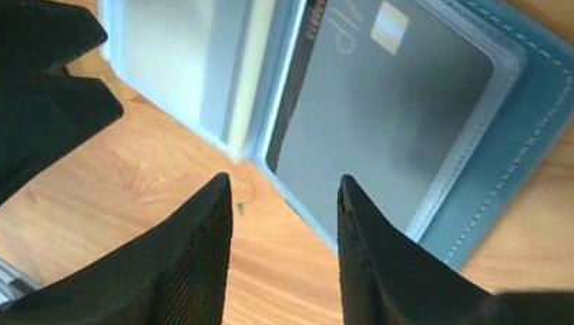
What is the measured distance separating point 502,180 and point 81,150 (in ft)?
0.89

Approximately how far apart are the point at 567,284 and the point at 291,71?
0.09 metres

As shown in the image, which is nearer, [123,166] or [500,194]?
[500,194]

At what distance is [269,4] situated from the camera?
6.36 inches

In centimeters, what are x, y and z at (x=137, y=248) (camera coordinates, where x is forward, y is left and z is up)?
(10.0, 2.4, -1.4)

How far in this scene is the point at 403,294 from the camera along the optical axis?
79mm

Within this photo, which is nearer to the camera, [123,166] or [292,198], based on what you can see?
[292,198]

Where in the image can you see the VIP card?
(386, 99)

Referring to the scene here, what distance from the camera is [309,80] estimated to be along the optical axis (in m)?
0.17

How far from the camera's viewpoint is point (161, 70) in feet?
0.68

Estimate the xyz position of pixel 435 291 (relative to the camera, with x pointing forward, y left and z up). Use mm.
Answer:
(80, -19, -17)

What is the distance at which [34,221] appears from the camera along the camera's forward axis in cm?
51.1

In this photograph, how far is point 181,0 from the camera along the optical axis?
181mm

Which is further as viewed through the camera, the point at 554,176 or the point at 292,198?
the point at 292,198

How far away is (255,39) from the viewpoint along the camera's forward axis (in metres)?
0.17

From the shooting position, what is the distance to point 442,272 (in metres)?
0.09

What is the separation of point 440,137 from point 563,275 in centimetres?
4.4

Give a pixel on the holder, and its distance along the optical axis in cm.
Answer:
(543,107), 12.1 cm
